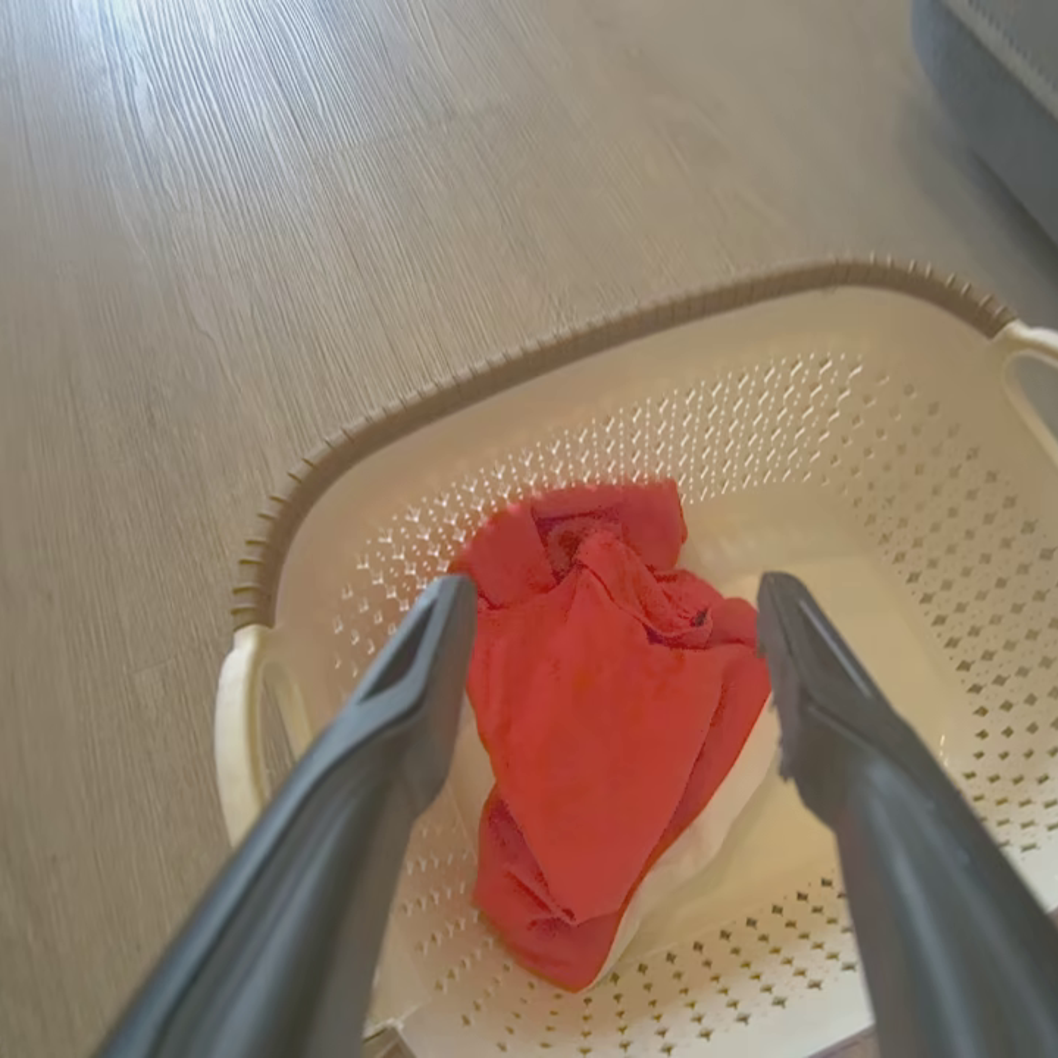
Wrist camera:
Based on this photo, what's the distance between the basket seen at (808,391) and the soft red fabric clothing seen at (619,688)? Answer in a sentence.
Going straight from the basket seen at (808,391) to the soft red fabric clothing seen at (619,688) covers 14.8 cm.
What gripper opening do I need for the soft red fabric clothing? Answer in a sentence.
The soft red fabric clothing is approximately 11.0 cm in width.
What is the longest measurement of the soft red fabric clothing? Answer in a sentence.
The physical length of the soft red fabric clothing comes to roughly 16.3 cm.
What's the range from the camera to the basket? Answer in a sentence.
The estimated depth of the basket from the camera is 30.7 cm.
